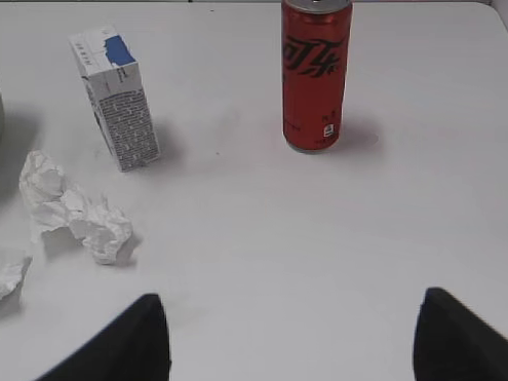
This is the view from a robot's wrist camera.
Q1. To turn away from the milk, should the wrist camera pan right or left?
(a) left (b) right
A1. b

Q2. If a tool sits on the left side of the milk in the camera's view and pushes it sideways, will the milk move away from the gripper?
(a) no (b) yes
A2. a

